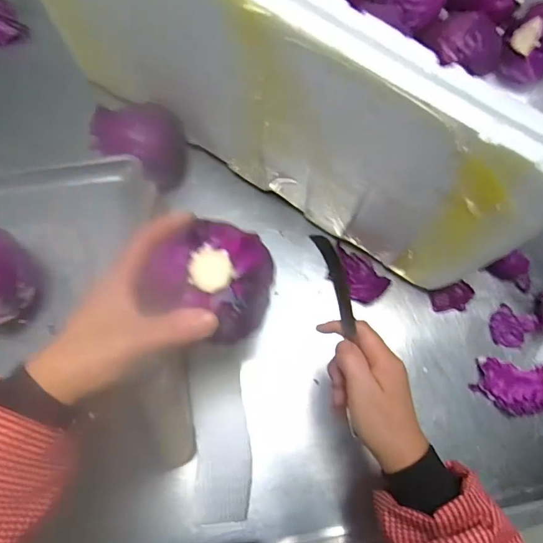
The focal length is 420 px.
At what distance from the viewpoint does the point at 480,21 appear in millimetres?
525

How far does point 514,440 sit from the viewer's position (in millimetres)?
475

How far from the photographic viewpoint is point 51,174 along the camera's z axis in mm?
475

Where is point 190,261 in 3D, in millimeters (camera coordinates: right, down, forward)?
(-54, -6, 281)

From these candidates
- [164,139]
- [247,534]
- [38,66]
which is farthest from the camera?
[38,66]

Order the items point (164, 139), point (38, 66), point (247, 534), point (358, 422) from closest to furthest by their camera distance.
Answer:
point (358, 422) → point (247, 534) → point (164, 139) → point (38, 66)

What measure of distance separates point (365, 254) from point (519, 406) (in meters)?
0.255

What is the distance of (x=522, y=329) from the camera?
0.504 meters

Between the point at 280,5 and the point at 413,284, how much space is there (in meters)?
0.349

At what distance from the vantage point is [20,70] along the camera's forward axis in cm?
65.8

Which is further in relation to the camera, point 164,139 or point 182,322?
point 164,139

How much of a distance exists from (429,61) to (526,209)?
12.6 centimetres

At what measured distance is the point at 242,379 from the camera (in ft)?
1.653

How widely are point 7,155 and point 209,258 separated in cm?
55.9

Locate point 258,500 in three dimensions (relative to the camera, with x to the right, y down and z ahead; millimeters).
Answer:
(-16, 269, 473)

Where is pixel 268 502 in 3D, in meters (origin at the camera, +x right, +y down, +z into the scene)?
(-0.004, 0.271, 0.473)

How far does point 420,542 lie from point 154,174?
48.9 cm

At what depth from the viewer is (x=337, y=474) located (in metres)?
0.482

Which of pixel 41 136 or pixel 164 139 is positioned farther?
pixel 41 136

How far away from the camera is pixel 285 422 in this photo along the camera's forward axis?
19.66 inches

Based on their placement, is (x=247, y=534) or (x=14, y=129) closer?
(x=247, y=534)

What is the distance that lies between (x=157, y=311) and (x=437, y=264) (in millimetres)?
316

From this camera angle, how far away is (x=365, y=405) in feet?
1.074
